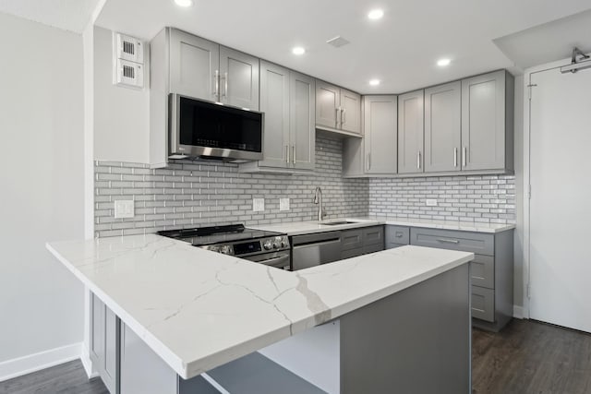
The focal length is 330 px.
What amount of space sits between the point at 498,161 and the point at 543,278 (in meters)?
1.24

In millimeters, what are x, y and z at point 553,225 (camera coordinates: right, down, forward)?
(2493, 277, 3166)

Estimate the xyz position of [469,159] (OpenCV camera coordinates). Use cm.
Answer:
(179, -39, 337)

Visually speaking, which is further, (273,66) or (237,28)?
(273,66)

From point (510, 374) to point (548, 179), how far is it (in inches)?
76.2

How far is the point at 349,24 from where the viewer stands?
2.30 meters

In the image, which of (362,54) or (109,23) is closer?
(109,23)

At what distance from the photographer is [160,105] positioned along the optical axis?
240 centimetres

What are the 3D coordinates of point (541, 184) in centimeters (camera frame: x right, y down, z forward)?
(243, -13, 324)

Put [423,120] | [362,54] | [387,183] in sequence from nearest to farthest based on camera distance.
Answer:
[362,54], [423,120], [387,183]

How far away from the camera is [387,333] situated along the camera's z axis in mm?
1080

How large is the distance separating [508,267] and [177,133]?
10.9ft

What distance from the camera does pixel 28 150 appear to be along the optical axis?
244 centimetres

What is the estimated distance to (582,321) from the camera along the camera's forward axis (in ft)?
9.86

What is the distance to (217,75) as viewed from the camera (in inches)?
101

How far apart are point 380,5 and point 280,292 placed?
1.93m

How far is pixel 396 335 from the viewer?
112cm

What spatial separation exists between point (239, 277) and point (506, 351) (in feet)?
8.48

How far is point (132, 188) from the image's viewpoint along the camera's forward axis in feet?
8.14

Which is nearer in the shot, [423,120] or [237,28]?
[237,28]

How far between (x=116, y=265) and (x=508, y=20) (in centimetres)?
283

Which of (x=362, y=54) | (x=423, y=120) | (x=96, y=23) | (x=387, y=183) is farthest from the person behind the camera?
(x=387, y=183)

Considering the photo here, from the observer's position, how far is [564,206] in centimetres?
311
